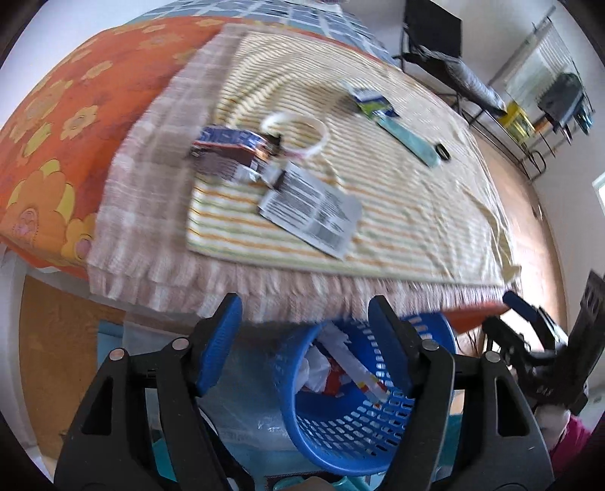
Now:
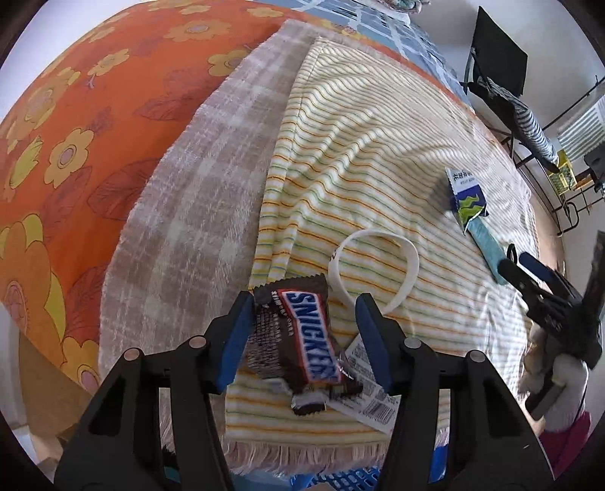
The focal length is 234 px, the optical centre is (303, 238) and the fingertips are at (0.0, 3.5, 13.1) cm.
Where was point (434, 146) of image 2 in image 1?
[341, 80]
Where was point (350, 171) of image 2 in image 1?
[271, 93]
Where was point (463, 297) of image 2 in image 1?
[385, 163]
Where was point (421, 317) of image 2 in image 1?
[341, 166]
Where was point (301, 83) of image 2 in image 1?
[236, 57]
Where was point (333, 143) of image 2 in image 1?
[259, 83]
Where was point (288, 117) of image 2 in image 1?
[228, 73]
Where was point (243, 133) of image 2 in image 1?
[201, 85]
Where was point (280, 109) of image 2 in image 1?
[223, 72]
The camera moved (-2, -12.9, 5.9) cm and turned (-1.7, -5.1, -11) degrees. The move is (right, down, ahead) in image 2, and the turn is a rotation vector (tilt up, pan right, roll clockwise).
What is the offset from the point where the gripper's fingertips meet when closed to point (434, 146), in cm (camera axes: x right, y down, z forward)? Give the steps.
Match in image 1: (341, 80)
Lens distortion: too large to triangulate
Depth: about 23.1 cm
Right of the camera: about 15.6 cm
Down from the camera: about -11.0 cm
From the fingertips = (right, down, depth) - fingertips = (15.6, -11.0, 23.1) - (0.0, 3.5, 13.1) = (15.6, -14.5, 10.0) cm
Is that point where the fingertips would close? no
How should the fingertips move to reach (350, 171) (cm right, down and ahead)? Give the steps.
Match in image 1: (271, 93)
Lens distortion: too large to triangulate
Depth: about 17.6 cm
Right of the camera: about 3.7 cm
Down from the camera: about -5.3 cm
From the fingertips = (right, down, depth) - fingertips = (3.7, -5.3, 17.6) - (0.0, 3.5, 13.1) = (3.7, -8.8, 4.5) cm
Is that point where the fingertips would close? no
